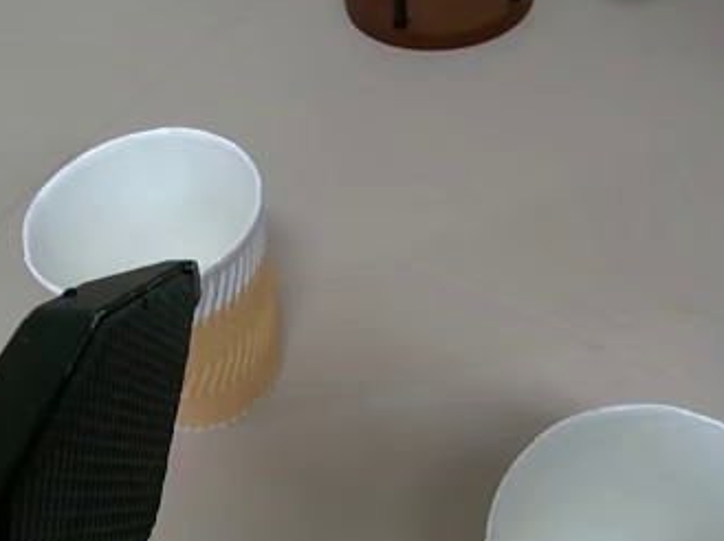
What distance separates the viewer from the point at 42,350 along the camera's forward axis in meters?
0.074

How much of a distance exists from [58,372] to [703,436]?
6.19 inches

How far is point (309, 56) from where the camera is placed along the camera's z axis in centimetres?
43.0

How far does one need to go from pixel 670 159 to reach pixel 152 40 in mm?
268

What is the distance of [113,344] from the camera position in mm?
79

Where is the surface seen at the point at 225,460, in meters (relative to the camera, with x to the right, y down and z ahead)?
(-0.045, 0.063, 0.293)

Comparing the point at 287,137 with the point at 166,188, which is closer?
the point at 166,188

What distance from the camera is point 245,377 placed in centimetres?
28.9

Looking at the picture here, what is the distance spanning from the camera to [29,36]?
1.535 ft

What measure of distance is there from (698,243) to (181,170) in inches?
7.63

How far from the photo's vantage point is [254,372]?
0.292m

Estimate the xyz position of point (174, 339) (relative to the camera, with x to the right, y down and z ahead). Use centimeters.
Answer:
(-2.1, 0.8, 9.9)

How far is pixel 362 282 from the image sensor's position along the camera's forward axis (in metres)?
0.334

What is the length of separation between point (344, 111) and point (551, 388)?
0.171m

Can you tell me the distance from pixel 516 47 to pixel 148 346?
0.361 m

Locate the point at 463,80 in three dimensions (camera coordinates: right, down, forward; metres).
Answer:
(0.048, -0.090, 0.404)

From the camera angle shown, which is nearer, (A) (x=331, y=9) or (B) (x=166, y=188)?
(B) (x=166, y=188)

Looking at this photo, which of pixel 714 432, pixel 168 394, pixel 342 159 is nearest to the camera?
pixel 168 394

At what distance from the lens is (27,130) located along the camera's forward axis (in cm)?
41.6

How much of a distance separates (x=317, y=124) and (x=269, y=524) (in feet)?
0.619

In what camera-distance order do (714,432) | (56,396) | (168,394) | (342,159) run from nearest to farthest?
(56,396) < (168,394) < (714,432) < (342,159)

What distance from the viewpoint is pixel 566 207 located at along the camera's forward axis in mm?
346

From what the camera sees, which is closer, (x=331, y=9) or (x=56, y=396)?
(x=56, y=396)
